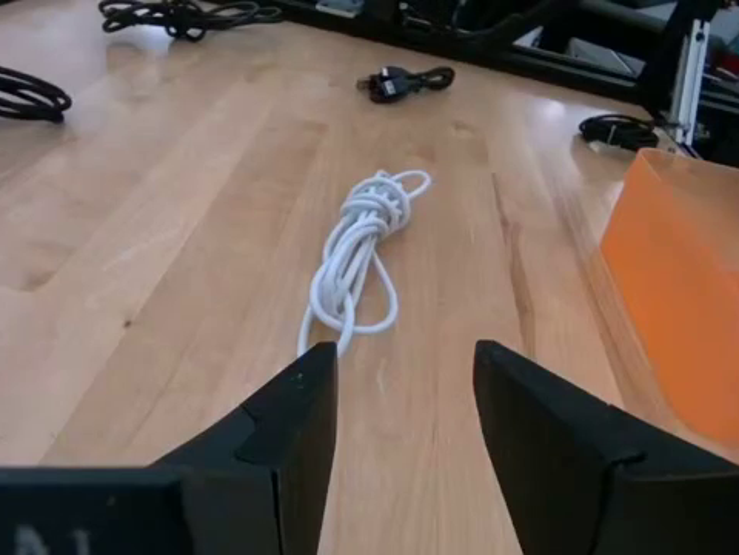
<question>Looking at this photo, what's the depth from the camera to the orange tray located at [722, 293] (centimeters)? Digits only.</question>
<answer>22.6</answer>
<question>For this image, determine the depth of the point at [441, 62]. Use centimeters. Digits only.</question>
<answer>61.7</answer>
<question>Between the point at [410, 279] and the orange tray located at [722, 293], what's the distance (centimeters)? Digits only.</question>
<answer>14.8</answer>
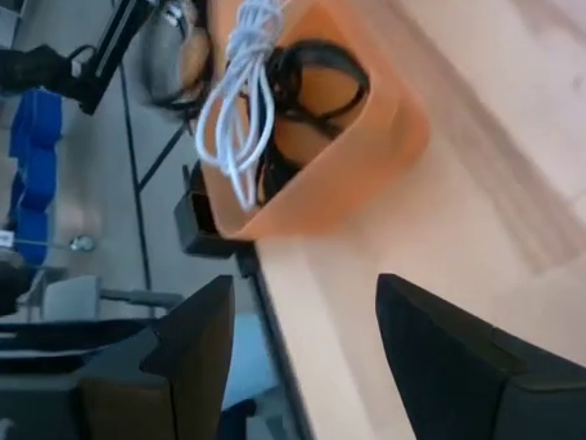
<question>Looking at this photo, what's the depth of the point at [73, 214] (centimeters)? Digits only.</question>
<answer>303.0</answer>
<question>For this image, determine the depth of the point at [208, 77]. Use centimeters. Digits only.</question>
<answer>33.0</answer>
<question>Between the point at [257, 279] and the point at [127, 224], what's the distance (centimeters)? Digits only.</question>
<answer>231.8</answer>
